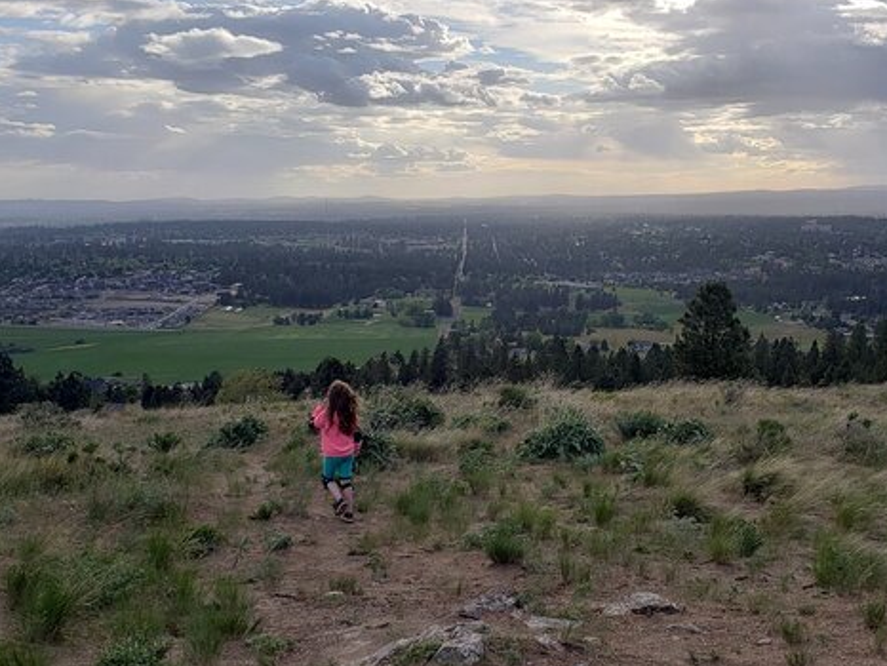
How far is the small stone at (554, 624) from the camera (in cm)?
578.1
